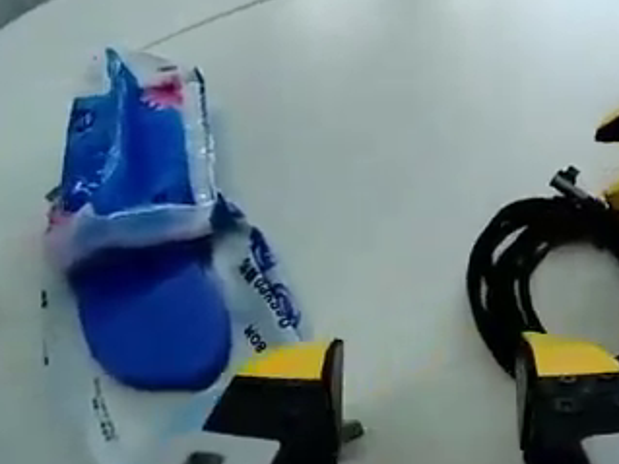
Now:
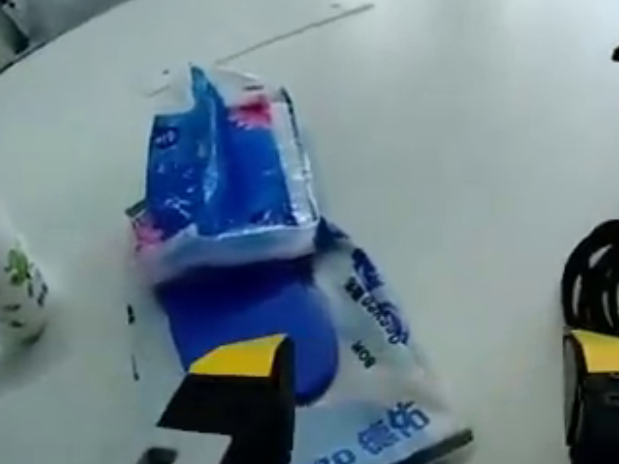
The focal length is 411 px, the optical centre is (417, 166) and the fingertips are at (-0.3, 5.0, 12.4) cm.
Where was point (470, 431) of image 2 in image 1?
[359, 425]
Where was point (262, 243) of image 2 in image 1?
[159, 222]
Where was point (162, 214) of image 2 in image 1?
[72, 197]
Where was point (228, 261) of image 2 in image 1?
[132, 242]
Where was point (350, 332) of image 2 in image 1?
[243, 316]
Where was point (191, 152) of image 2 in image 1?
[104, 134]
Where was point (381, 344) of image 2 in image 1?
[271, 328]
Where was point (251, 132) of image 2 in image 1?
[161, 113]
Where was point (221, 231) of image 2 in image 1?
[116, 210]
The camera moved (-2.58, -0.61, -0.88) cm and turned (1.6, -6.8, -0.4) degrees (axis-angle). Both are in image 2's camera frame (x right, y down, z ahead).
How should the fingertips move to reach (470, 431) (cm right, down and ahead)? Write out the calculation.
Match in image 1: (359, 425)
Lens distortion: too large to triangulate
Estimated depth ≈ 13.0 cm
Right of the camera ≈ 2.0 cm
Down from the camera ≈ 9.9 cm
Offset = (right, down, depth) - fingertips = (2.0, 9.9, 13.0) - (-0.3, 5.0, 12.4) = (2.3, 4.9, 0.6) cm
Would the fingertips close on that exact spot? no
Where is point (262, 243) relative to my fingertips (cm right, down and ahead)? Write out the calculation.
Match in image 1: (159, 222)
Lens distortion: too large to triangulate
Estimated depth ≈ 18.1 cm
Right of the camera ≈ -7.2 cm
Down from the camera ≈ 3.6 cm
Offset = (right, down, depth) - fingertips = (-7.2, 3.6, 18.1) - (-0.3, 5.0, 12.4) = (-6.9, -1.4, 5.7) cm
Would the fingertips close on that exact spot? no
